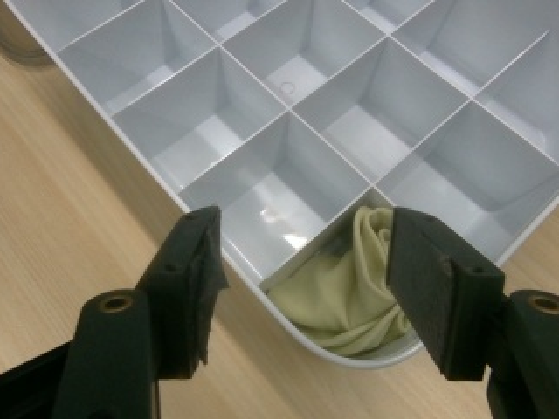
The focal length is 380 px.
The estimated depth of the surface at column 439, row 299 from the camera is 0.077 metres.
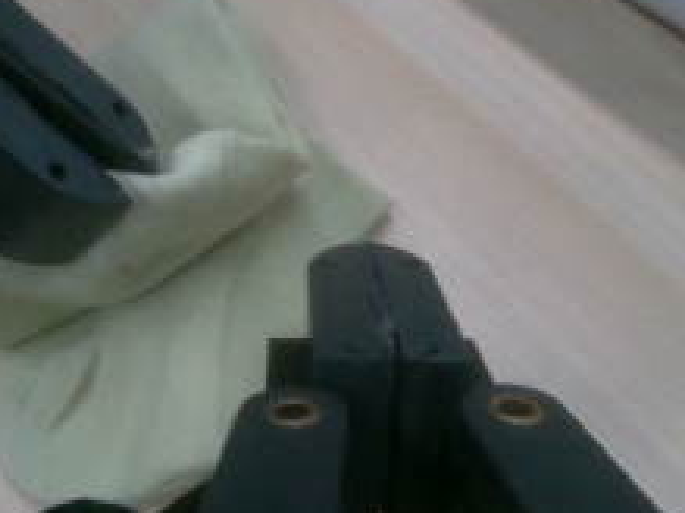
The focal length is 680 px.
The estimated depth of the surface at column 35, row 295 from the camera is 0.136 metres.
